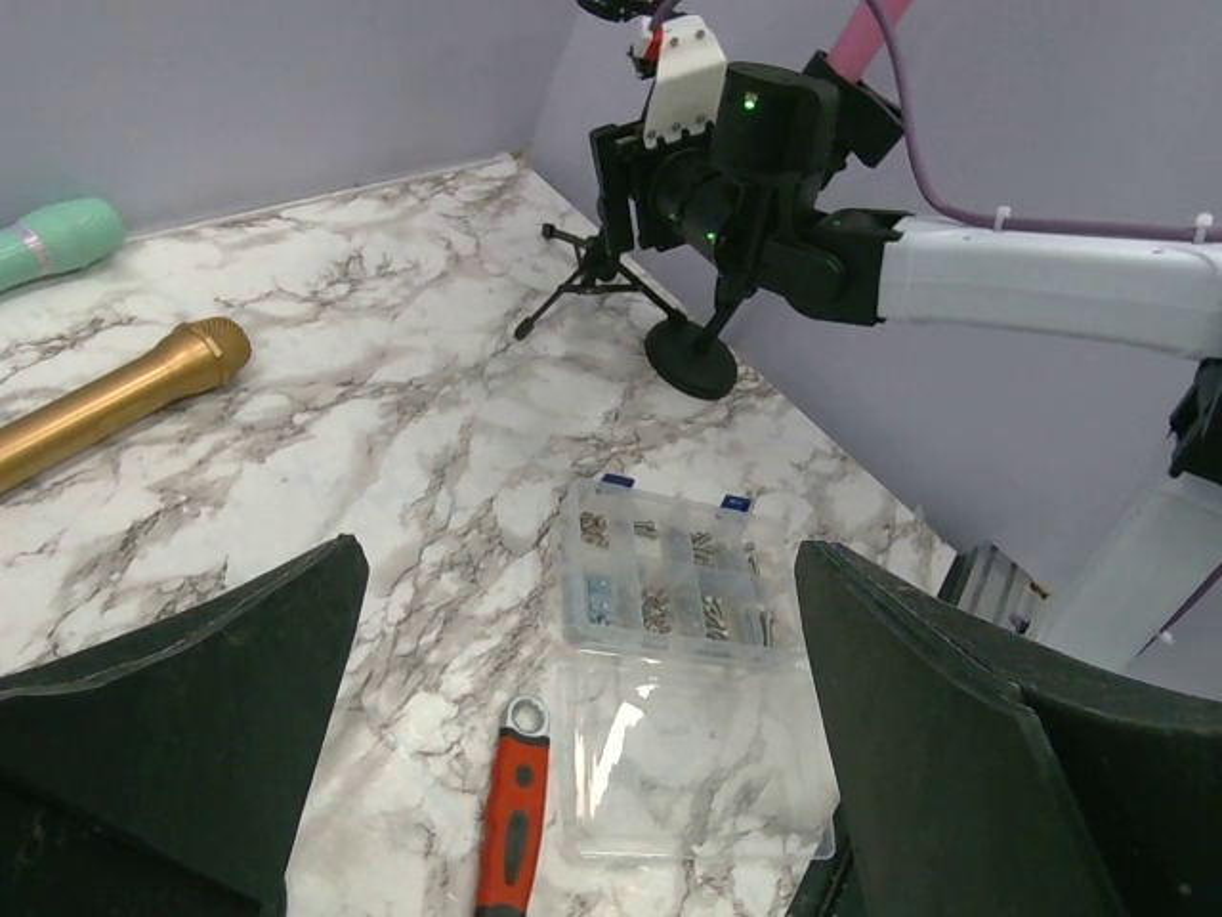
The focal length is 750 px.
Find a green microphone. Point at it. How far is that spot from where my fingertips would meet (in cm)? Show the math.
Where the fingertips would meet: pixel (583, 562), depth: about 14.9 cm
Green microphone: pixel (65, 237), depth: about 52.8 cm
Ahead = object depth - fingertip depth = 52.8 - 14.9 = 37.9 cm
Right of the fingertips: about -38.7 cm
Down from the fingertips: about -18.3 cm
Distance = sqrt(ahead^2 + right^2 + down^2) = sqrt(37.9^2 + (-38.7)^2 + (-18.3)^2) = 57.2 cm
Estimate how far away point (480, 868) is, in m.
0.43
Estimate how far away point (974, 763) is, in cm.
7.8
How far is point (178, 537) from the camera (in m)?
0.47
